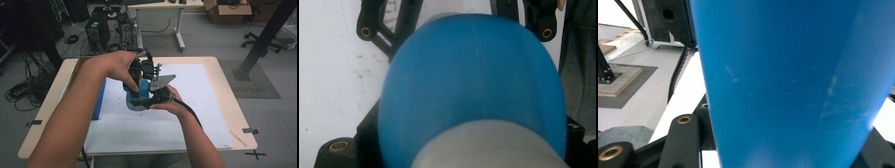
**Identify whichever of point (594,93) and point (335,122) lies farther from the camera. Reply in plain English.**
That would be point (594,93).

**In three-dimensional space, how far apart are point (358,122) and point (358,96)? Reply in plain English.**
Estimated: 0.048 metres.

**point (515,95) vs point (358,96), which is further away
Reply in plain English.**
Point (358,96), I'd say.

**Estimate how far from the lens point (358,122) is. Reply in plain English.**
0.350 metres, roughly.

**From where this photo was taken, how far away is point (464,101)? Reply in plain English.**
Approximately 0.067 metres.

